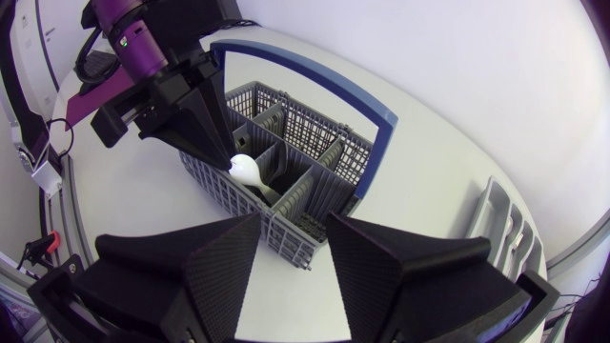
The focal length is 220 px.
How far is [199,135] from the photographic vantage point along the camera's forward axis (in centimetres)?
15.6

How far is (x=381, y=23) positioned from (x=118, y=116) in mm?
732

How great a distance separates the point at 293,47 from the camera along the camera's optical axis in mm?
734

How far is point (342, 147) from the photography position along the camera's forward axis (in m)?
0.274

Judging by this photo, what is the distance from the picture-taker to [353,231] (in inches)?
3.54

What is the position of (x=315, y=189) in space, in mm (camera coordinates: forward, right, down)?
(253, 22, 33)

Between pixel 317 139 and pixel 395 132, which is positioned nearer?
pixel 317 139

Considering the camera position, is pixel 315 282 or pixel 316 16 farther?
pixel 316 16

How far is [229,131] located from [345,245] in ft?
0.454

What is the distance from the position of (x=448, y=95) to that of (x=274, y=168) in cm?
60.7

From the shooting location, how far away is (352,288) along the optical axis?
0.287ft

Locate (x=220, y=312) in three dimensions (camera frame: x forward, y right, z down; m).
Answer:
(0.066, -0.030, 0.059)

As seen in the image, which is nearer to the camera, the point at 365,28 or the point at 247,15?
the point at 365,28

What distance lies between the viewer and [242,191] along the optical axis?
7.85 inches

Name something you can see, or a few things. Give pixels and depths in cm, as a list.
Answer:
- spoon (245, 170): 20.4 cm

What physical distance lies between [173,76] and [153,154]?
291 millimetres

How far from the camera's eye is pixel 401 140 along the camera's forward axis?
45.9cm

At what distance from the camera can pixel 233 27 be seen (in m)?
0.858
